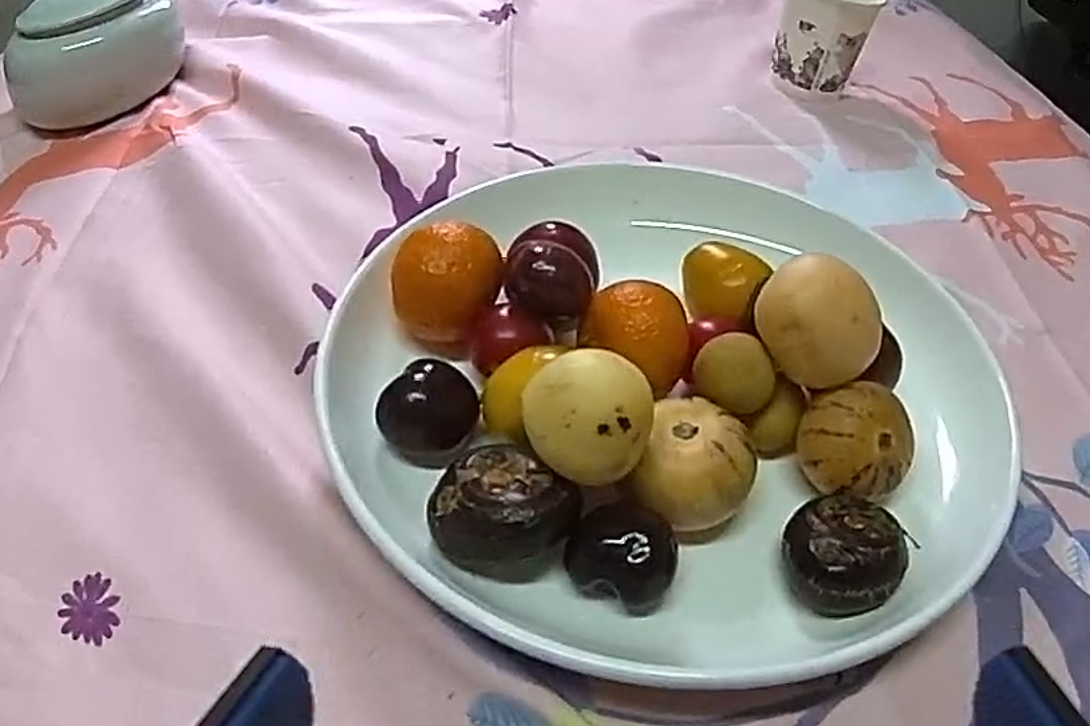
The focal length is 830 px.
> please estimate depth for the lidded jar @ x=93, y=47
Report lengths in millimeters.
Approx. 406 mm.
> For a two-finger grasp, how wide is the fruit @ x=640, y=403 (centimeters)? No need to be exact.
Approx. 4 cm.
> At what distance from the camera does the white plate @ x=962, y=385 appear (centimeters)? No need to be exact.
Approx. 31 cm.
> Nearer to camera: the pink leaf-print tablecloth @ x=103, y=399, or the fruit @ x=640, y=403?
The fruit.
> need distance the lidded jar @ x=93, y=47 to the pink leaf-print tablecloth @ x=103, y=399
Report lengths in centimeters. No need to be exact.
Approx. 29 cm.
